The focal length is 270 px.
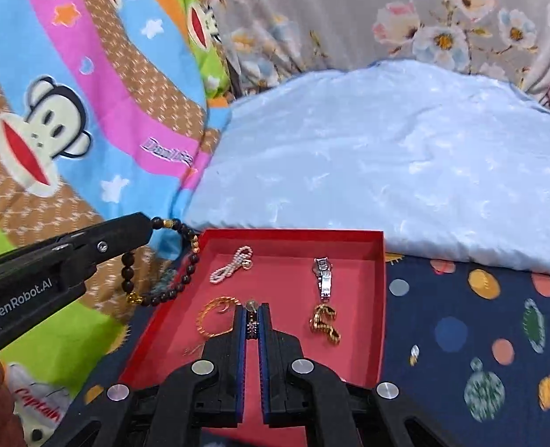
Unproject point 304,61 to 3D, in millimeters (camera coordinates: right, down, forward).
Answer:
(124, -630, 926)

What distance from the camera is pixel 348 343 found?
257 millimetres

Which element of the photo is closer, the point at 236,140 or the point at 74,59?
the point at 74,59

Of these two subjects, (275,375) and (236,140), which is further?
(236,140)

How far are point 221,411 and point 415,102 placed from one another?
80.1 cm

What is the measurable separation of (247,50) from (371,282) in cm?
100.6

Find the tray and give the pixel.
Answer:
[377,303]

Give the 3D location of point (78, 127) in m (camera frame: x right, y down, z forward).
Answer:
(-0.351, -0.187, 0.380)

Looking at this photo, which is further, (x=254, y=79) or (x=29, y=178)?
(x=254, y=79)

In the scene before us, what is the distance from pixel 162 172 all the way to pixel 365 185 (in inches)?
14.02

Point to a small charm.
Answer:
(250,323)

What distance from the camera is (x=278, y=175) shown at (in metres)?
0.458

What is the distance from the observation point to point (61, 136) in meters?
0.354

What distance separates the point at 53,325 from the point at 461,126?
851 millimetres

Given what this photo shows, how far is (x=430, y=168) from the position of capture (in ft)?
1.294

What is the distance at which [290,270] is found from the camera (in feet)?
1.148

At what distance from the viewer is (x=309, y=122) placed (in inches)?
24.27

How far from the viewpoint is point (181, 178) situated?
46.9cm

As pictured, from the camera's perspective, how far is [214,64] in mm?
779
